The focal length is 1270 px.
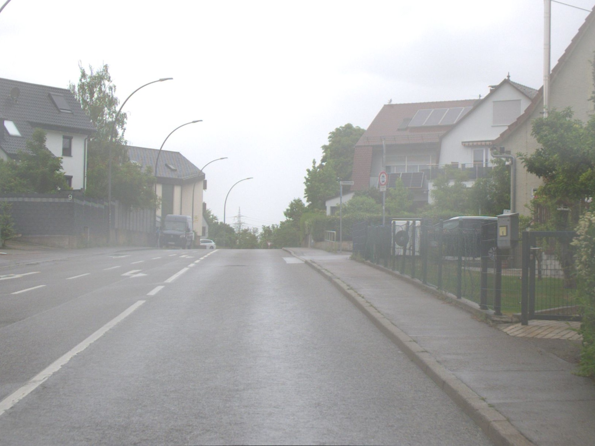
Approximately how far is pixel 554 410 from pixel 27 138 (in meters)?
73.5

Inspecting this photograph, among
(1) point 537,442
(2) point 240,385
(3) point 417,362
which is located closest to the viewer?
(1) point 537,442

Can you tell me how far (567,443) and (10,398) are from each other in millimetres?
4598

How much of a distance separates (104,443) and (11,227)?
52185 millimetres

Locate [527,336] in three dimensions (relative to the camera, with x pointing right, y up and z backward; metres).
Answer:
(2.51, -1.24, -13.97)

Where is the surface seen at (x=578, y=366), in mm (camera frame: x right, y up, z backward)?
(2470, -1258, -11260)

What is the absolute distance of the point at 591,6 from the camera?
3700cm

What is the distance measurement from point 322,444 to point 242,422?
93 centimetres

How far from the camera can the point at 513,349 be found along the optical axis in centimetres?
1260

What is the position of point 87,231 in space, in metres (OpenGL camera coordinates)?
(-10.54, -0.42, -63.91)

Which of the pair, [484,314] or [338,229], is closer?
[484,314]

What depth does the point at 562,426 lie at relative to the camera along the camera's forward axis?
8.16m

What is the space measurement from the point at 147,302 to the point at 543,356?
9.71m

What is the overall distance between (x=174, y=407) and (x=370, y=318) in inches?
309

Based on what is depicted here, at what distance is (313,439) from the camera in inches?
324

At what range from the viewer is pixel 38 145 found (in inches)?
2591

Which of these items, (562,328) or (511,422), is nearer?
(511,422)

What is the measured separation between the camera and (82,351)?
44.4 feet

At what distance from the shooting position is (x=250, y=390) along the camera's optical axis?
1041cm

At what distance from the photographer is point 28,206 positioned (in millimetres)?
63472

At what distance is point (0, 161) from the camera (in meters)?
78.3

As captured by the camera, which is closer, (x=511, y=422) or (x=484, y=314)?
(x=511, y=422)

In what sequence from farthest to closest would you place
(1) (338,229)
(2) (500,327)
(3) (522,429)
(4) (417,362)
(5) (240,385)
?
(1) (338,229)
(2) (500,327)
(4) (417,362)
(5) (240,385)
(3) (522,429)
